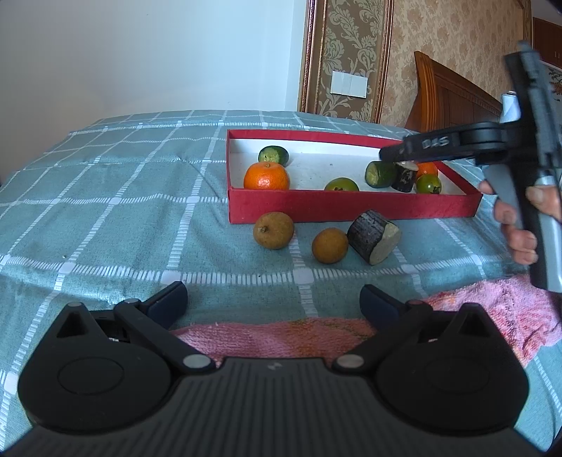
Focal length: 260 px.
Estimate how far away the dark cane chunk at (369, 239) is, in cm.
19.1
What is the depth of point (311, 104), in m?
0.870
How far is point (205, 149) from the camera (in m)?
0.373
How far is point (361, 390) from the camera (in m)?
0.049
